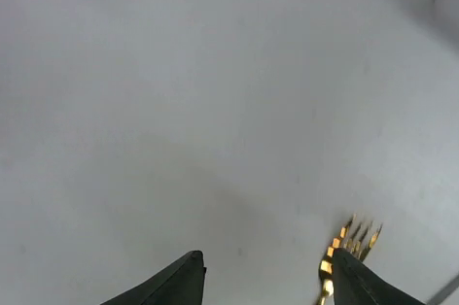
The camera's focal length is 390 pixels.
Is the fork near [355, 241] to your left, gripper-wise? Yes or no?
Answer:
No.
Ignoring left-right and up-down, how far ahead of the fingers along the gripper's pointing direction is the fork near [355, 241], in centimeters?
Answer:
6.8 cm.
